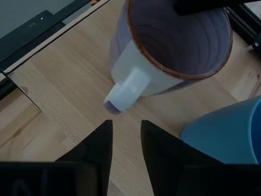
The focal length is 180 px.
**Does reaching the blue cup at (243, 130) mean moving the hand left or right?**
right

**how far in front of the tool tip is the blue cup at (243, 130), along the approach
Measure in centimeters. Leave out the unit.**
0.8

